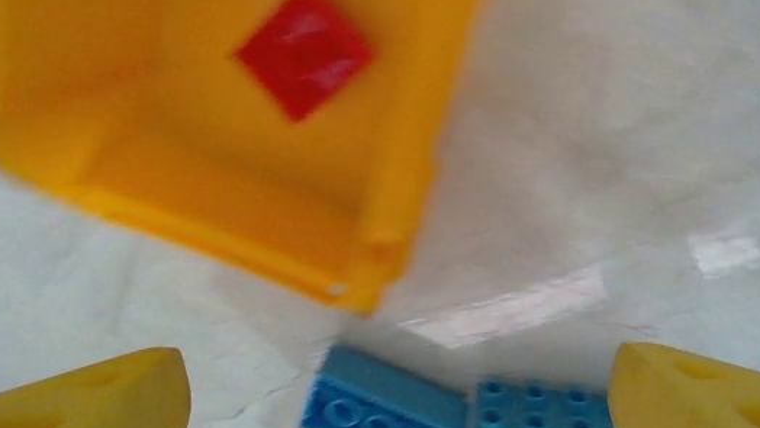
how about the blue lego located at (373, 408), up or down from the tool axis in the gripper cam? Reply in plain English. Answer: Nudge it down.
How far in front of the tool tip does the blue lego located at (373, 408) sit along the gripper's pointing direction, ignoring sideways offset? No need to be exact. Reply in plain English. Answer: 0.09m forward.
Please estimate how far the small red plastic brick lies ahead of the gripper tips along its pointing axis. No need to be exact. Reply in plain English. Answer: 0.11m more.
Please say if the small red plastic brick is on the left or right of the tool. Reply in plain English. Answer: The small red plastic brick? left.
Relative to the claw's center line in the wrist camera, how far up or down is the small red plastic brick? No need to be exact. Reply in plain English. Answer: 0.02m up in the wrist view.
